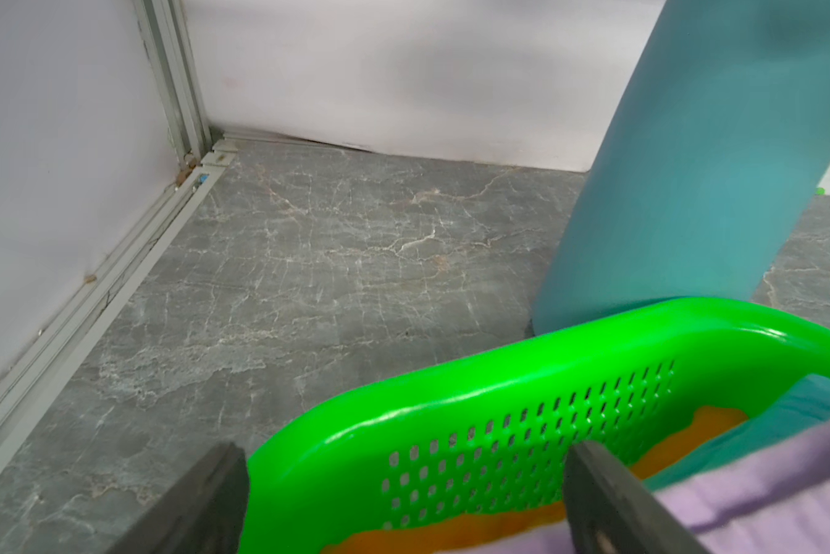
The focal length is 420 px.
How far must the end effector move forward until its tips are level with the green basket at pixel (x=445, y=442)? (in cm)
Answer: 4.0 centimeters
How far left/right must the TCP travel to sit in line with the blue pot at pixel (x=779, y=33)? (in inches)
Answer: 5.0 inches right
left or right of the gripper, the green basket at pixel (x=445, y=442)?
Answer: Right
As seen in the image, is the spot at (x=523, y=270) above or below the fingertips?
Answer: Above
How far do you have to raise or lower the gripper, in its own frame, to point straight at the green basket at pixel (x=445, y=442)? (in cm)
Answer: 4.6 centimeters down
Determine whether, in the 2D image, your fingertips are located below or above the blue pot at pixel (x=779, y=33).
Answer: Below
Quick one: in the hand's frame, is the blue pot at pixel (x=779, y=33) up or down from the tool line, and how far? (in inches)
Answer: 3.1 inches up
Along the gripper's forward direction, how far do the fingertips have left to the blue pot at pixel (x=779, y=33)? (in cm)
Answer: 8.7 centimeters
